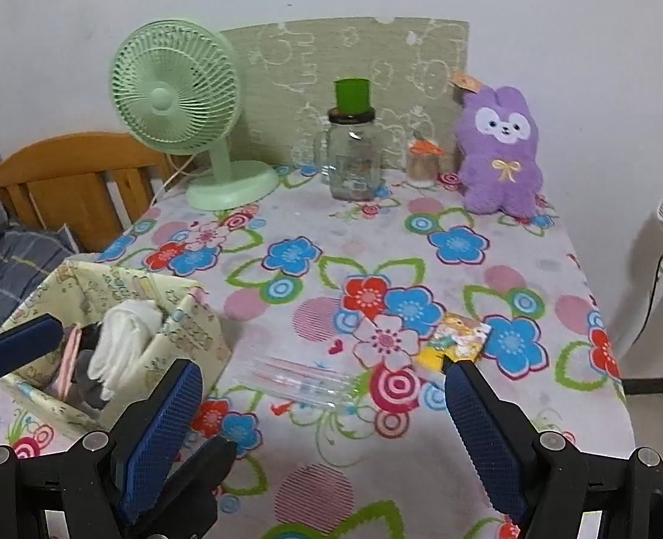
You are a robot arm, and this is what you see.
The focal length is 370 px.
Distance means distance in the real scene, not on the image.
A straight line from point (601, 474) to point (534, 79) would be 65.3 cm long.
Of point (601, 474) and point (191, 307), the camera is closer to point (601, 474).
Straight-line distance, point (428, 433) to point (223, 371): 19.8 cm.
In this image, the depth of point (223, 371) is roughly 34.0 cm.
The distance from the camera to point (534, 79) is 51.0 cm.
